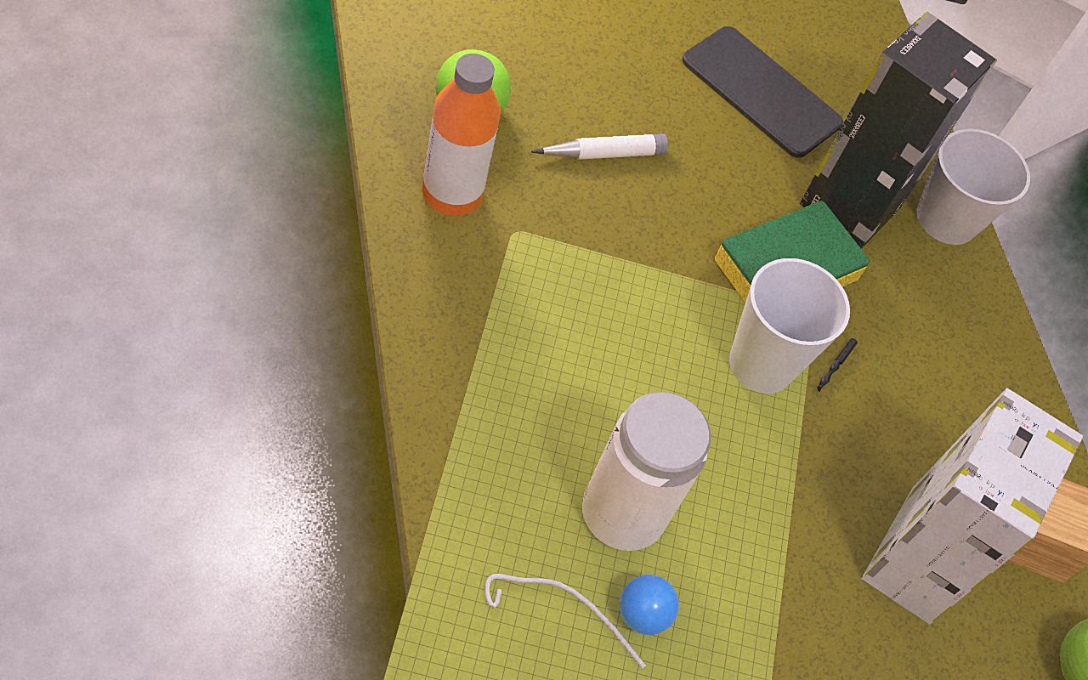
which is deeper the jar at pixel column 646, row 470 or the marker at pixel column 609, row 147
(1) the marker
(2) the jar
(1) the marker
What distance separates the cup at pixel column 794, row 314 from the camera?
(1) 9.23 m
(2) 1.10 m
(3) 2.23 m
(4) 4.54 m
(2) 1.10 m
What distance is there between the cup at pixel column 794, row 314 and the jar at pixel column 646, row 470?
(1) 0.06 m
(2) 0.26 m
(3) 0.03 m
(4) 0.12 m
(2) 0.26 m
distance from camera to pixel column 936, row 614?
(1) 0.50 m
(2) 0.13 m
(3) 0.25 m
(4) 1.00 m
(4) 1.00 m
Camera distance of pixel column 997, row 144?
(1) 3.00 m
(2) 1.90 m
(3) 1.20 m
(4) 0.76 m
(3) 1.20 m
